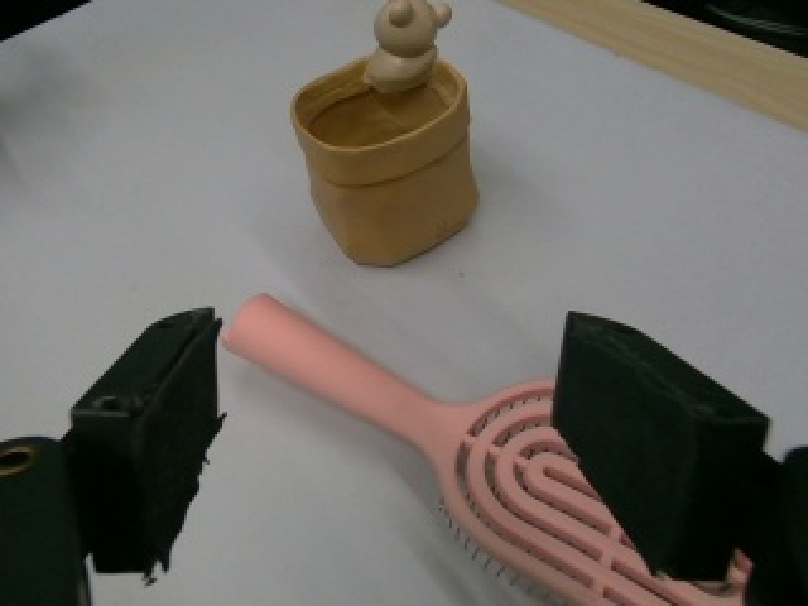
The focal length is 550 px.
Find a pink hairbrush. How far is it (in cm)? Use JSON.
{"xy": [523, 506], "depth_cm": 17.8}
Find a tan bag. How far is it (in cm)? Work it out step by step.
Location: (382, 160)
Edge pixels: (309, 169), (467, 151)
Size in the image = sqrt((467 - 309)^2 + (169 - 151)^2) = 159 px
Physical size: about 7.1 cm
Depth = focal length * physical size / size in the image = 550 * 7.1 / 159 = 24.6 cm
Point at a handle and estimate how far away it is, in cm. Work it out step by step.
Location: (271, 337)
Edge pixels: (237, 317), (428, 416)
Size in the image = sqrt((428 - 237)^2 + (416 - 317)^2) = 215 px
Physical size: about 8.9 cm
Depth = focal length * physical size / size in the image = 550 * 8.9 / 215 = 22.8 cm
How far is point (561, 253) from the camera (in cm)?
26.7
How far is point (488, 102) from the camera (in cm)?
33.7
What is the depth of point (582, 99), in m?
0.324
